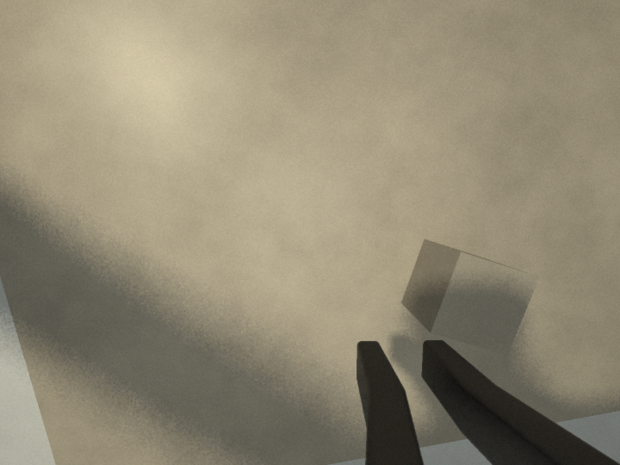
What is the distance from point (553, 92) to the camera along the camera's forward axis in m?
0.155

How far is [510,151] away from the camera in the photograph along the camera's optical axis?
0.158 meters

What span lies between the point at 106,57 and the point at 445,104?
0.159m

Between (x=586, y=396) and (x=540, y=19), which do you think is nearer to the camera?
(x=540, y=19)

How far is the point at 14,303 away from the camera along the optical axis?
154mm

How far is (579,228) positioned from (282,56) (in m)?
0.174

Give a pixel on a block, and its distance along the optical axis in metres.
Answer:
(468, 296), 0.129 metres

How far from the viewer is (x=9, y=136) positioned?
145 millimetres

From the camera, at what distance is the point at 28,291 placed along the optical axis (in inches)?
6.06

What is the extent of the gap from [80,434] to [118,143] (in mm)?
151

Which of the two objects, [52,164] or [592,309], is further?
[592,309]

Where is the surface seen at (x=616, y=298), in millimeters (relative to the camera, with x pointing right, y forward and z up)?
(166, 171, -36)

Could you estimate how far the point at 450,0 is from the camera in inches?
5.80

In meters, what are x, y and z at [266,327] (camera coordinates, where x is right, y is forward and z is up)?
(-0.022, 0.163, -0.049)

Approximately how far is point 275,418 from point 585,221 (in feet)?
0.637

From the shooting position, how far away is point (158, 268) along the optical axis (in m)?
0.156

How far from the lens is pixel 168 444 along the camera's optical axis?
6.62 inches
